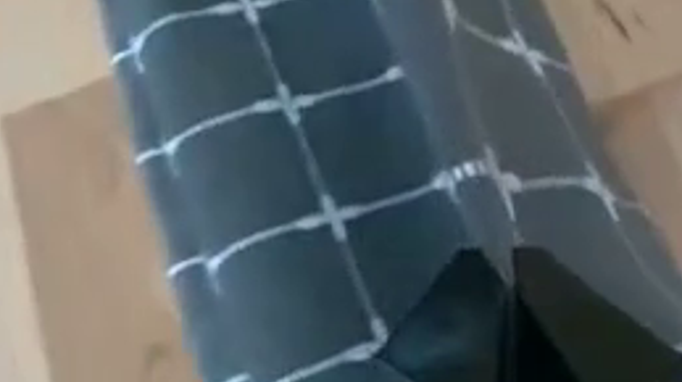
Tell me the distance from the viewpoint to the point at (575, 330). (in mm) 78 mm
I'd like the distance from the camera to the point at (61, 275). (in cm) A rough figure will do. 22 cm
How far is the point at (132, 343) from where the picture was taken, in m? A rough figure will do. 0.21 m
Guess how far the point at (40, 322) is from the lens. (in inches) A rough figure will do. 8 in
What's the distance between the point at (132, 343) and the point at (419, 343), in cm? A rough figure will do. 14 cm
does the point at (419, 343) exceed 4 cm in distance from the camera yes
